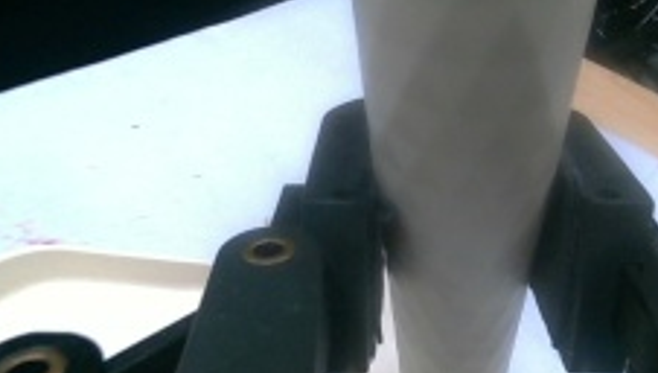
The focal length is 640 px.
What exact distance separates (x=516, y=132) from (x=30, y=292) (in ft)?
0.741

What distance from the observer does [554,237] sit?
0.082 metres

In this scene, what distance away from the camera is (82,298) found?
252mm

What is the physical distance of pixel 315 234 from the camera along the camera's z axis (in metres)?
0.079

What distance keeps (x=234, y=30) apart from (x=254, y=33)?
0.014 metres

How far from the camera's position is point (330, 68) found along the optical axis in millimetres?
395

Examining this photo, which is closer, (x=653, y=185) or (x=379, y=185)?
(x=379, y=185)

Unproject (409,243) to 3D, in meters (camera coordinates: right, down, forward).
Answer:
(0.011, 0.008, 0.086)

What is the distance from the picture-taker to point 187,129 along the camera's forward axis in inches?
13.54

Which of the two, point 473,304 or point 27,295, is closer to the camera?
point 473,304

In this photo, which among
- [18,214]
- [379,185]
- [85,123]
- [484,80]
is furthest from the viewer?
[85,123]

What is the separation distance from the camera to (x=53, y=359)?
6.4 cm

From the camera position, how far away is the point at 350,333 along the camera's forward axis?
3.27 inches

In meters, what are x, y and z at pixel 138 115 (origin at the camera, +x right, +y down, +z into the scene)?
(-0.102, -0.039, 0.353)

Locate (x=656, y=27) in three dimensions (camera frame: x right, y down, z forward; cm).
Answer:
(94.9, -45.8, 170.9)

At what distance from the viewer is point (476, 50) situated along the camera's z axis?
6.1 cm

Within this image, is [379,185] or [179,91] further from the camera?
[179,91]

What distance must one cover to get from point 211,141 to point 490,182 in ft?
0.907

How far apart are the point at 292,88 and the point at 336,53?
4.9 cm

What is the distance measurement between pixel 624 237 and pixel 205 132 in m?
0.289

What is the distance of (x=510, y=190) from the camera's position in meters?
0.075

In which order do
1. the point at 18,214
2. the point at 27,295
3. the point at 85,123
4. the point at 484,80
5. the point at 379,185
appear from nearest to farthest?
the point at 484,80 → the point at 379,185 → the point at 27,295 → the point at 18,214 → the point at 85,123

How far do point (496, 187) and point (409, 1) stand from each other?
1.05 inches
